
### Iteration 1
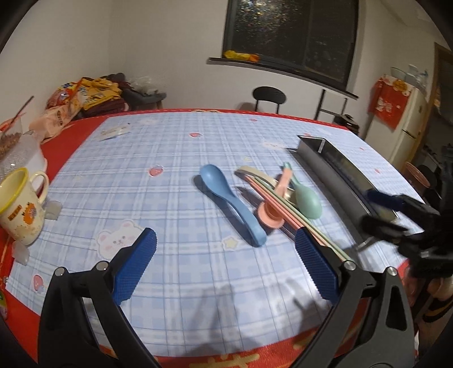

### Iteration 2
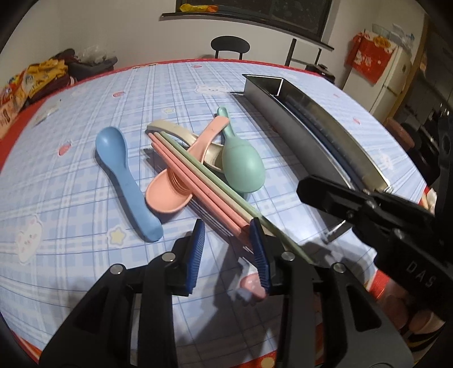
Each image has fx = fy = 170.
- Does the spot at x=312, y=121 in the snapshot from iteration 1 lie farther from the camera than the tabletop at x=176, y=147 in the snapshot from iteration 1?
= Yes.
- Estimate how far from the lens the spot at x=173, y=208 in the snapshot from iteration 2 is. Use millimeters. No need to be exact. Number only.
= 129
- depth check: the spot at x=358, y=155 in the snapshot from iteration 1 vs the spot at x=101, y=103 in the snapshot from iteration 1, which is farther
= spot at x=101, y=103 in the snapshot from iteration 1
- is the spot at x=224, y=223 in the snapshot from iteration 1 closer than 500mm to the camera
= Yes.
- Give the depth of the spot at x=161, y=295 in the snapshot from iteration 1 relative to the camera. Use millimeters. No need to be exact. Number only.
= 137
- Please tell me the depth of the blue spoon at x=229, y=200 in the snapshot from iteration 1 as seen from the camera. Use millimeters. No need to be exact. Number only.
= 228
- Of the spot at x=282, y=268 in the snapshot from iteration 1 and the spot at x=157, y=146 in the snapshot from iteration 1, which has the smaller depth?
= spot at x=282, y=268 in the snapshot from iteration 1
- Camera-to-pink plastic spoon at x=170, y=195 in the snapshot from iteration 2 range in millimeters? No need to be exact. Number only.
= 143
